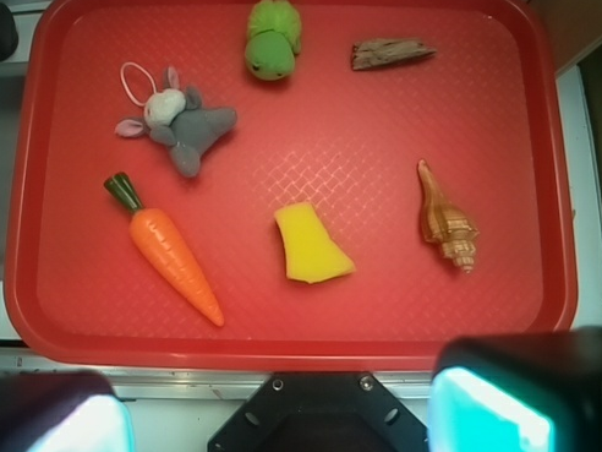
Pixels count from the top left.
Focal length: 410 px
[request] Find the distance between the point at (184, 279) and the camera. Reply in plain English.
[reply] Looking through the camera, the point at (184, 279) is about 27.7 cm away.
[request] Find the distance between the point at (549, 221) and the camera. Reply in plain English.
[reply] Looking through the camera, the point at (549, 221) is about 30.5 cm away.
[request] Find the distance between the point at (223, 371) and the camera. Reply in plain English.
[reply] Looking through the camera, the point at (223, 371) is about 28.1 cm away.
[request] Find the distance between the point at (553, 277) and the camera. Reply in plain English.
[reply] Looking through the camera, the point at (553, 277) is about 30.0 cm away.
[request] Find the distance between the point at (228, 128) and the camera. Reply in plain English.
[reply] Looking through the camera, the point at (228, 128) is about 29.7 cm away.
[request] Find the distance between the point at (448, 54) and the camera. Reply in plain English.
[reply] Looking through the camera, the point at (448, 54) is about 32.7 cm away.
